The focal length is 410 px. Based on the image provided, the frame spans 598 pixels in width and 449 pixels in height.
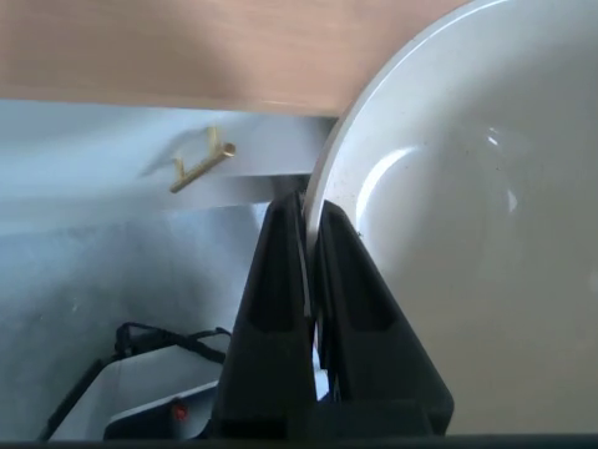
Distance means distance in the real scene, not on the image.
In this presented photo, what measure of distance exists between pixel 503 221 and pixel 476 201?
0.015 meters

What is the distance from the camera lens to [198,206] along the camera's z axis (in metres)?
0.877

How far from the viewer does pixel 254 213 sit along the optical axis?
1089mm

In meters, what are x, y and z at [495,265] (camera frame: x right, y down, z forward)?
(0.089, 0.019, 0.191)

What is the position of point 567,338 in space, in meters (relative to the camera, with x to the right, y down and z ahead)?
(0.111, 0.047, 0.174)

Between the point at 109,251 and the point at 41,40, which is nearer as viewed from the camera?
the point at 41,40

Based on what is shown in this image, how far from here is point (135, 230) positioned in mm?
902

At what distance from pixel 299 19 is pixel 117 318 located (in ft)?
2.655

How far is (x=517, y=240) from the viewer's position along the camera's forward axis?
19.2 cm

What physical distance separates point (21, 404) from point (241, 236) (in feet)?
1.947

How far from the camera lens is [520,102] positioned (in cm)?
17.9

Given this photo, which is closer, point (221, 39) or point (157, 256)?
point (221, 39)

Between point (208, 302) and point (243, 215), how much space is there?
241 mm

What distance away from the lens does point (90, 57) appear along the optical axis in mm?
177

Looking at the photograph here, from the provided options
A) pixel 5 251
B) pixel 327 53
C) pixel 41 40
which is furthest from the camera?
pixel 5 251

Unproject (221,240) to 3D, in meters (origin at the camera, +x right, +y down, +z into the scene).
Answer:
(-0.200, 0.040, 1.032)

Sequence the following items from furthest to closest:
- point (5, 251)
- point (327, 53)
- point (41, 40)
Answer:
point (5, 251)
point (327, 53)
point (41, 40)

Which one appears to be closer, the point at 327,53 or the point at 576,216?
the point at 576,216

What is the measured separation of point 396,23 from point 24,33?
0.258 metres

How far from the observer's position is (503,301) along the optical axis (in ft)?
0.618

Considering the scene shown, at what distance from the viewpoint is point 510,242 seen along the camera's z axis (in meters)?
0.192

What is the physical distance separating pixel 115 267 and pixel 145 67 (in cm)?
77.5

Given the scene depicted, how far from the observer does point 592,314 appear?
0.573ft
